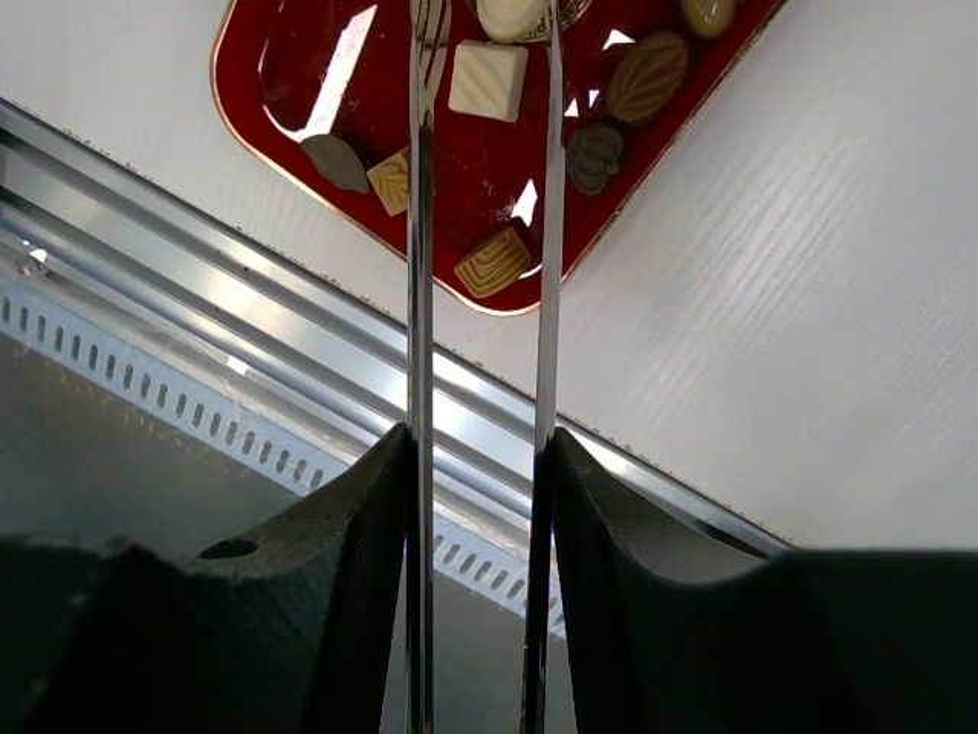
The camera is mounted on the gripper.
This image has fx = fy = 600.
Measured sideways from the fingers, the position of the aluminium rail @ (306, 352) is 9.3cm left.
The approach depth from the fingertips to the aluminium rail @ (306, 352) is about 12.1cm.
